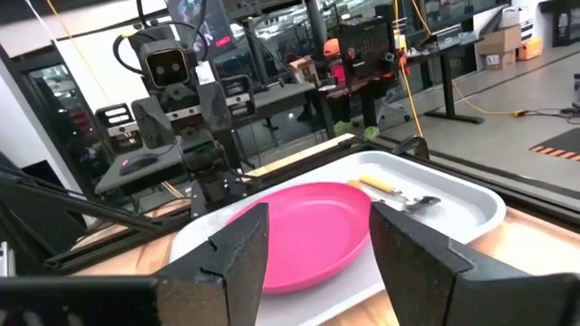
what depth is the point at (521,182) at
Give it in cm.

178.8 cm

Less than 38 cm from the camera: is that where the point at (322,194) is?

no

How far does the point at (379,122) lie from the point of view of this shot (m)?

3.397 m

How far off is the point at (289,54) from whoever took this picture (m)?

3.473 m

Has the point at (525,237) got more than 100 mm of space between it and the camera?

yes

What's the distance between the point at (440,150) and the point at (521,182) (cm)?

74.0 cm

